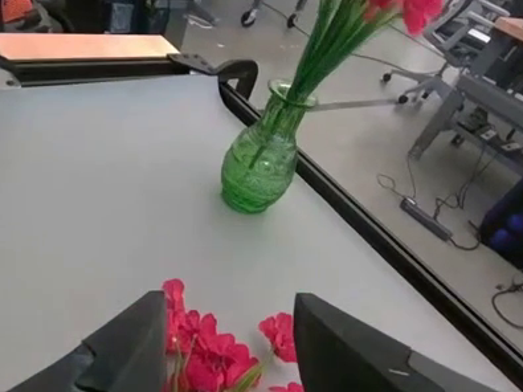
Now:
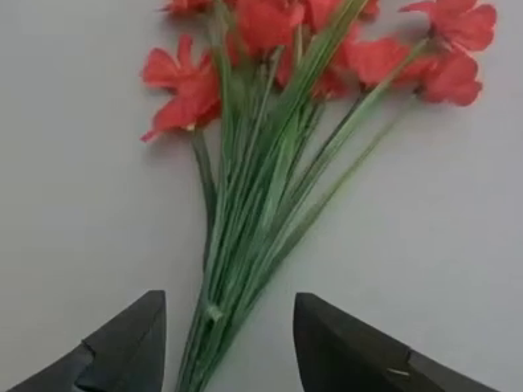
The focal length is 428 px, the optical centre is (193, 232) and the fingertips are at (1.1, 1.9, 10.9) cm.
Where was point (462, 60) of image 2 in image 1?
out of view
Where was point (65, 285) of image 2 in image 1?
out of view
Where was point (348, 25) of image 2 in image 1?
[245, 390]
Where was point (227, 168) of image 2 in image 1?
out of view
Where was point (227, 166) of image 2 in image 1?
out of view
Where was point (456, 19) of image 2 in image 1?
out of view
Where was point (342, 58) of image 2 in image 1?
out of view
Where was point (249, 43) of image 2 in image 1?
[190, 384]
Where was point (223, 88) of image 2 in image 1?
out of view
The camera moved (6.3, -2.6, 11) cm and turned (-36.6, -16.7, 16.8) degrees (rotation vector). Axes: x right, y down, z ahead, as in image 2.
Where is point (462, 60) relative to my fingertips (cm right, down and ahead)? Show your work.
Match in image 1: out of view, so can't triangulate
Depth ≈ 15.3 cm
Right of the camera ≈ 9.8 cm
Down from the camera ≈ -6.2 cm
From the fingertips = (right, down, depth) - fingertips = (9.8, -6.2, 15.3) - (1.1, 1.9, 10.9) = (8.7, -8.1, 4.4) cm
Between the fingers? no
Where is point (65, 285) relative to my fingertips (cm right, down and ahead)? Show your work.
Match in image 1: out of view, so can't triangulate
Depth ≈ 17.9 cm
Right of the camera = (x - centre x) * depth / focal length = (65 - 193) * 17.9 / 428 = -5.4 cm
Down from the camera = (y - centre y) * depth / focal length = (285 - 232) * 17.9 / 428 = 2.2 cm
From the fingertips = (right, down, depth) - fingertips = (-5.4, 2.2, 17.9) - (1.1, 1.9, 10.9) = (-6.5, 0.3, 7.0) cm
Between the fingers? no
